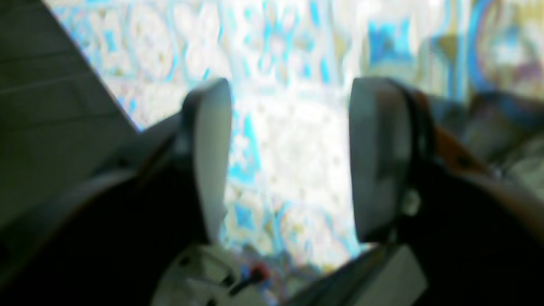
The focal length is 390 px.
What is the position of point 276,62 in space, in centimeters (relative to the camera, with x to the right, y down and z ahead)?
(0.4, -6.8, 29.1)

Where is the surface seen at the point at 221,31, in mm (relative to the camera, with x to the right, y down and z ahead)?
(-40, -100, 320)

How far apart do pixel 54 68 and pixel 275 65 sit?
2180mm

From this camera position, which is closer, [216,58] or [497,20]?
[497,20]

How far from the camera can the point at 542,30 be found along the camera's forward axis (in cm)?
16.5

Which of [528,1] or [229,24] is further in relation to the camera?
[229,24]

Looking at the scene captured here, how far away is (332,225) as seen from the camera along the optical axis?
312mm

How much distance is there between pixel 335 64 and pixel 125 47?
0.281m

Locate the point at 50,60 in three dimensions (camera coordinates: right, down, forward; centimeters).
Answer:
(-115.3, -48.7, 211.6)

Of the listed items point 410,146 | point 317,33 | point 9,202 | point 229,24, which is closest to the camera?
point 410,146

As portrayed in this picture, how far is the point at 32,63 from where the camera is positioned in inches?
81.33

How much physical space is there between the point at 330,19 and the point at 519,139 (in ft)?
0.426

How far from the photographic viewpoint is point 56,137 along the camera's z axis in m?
2.036

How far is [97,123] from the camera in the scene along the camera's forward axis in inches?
85.33

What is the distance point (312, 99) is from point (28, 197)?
2.015m

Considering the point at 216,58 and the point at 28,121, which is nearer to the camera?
the point at 216,58

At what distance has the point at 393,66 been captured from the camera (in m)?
0.225

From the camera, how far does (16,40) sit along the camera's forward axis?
2068 millimetres

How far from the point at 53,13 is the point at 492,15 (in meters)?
0.549

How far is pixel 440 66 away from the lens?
205 millimetres

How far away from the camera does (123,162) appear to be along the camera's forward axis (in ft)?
0.290

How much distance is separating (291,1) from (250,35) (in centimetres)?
5.0

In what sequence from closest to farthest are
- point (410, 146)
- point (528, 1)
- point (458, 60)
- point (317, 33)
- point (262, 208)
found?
point (410, 146) < point (528, 1) < point (458, 60) < point (317, 33) < point (262, 208)
